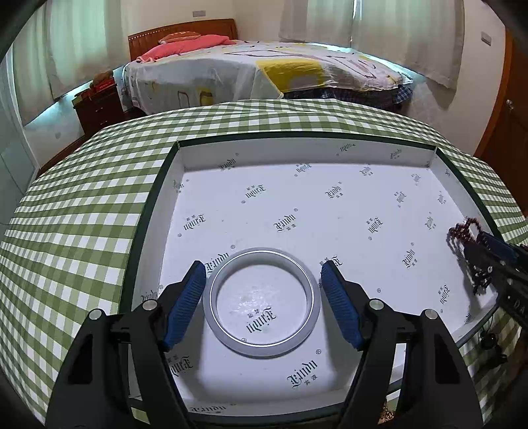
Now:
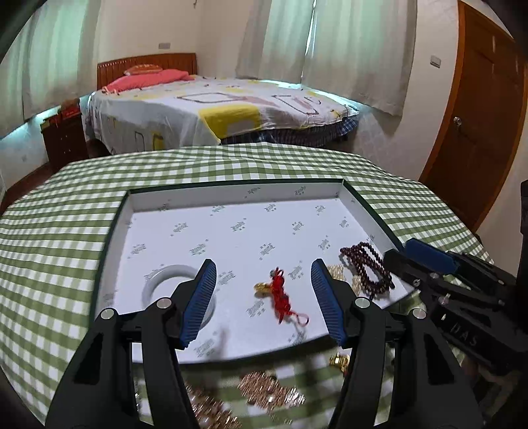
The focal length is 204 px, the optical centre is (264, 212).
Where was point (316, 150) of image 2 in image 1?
[387, 113]
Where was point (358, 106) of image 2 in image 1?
[411, 74]
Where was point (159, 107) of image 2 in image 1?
[206, 62]
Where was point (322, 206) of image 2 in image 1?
[417, 176]
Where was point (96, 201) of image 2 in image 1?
[133, 162]
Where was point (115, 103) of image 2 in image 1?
[153, 68]
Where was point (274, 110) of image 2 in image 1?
[336, 67]
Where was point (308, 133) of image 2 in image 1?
[367, 97]
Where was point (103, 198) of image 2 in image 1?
[141, 157]
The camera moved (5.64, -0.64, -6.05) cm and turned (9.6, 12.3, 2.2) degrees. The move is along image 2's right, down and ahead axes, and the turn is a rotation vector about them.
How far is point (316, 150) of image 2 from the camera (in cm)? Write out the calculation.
Match in image 1: (387, 113)
Lens distortion: too large to triangulate
Depth by eye ~ 54.4 cm
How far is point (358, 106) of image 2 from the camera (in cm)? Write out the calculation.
Match in image 1: (411, 74)
Lens distortion: too large to triangulate
Depth by eye ~ 136.8 cm
